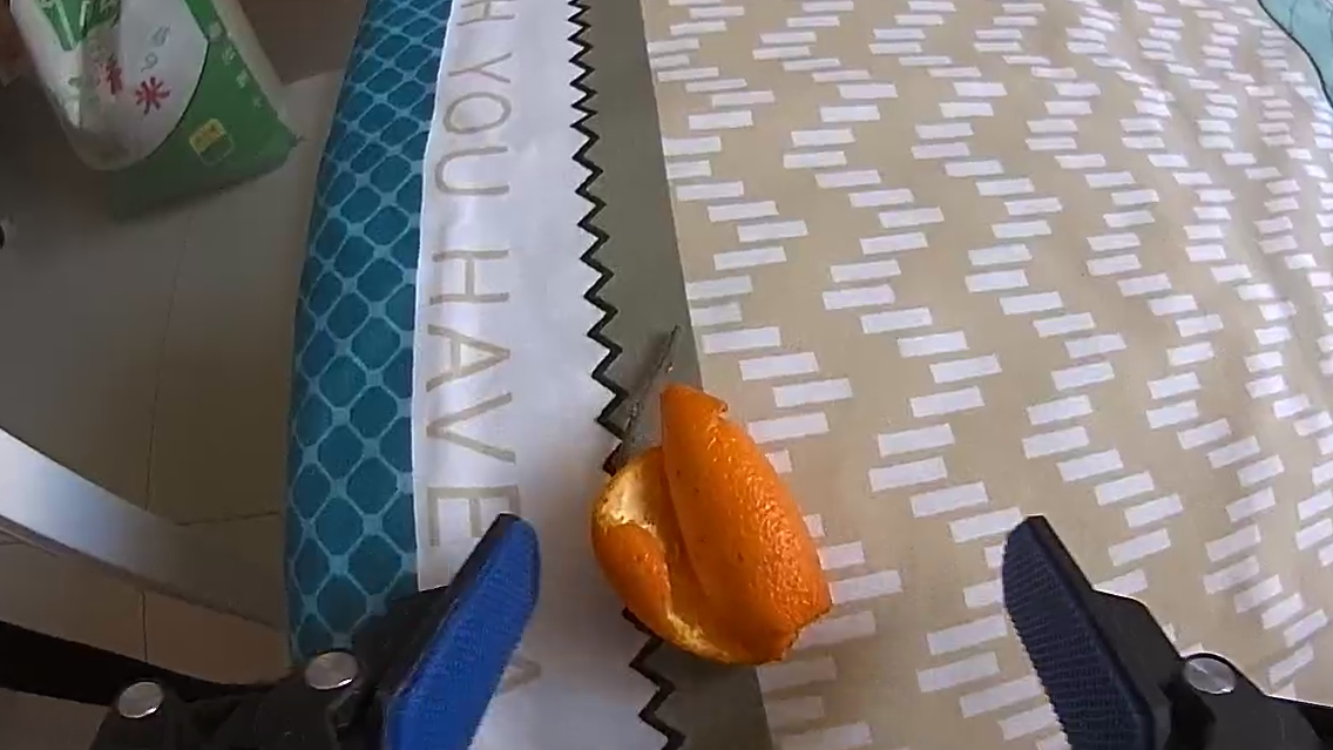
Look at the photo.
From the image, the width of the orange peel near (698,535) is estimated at 3 centimeters.
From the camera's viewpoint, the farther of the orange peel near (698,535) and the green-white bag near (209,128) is the green-white bag.
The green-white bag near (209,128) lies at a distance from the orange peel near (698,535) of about 93 centimeters.
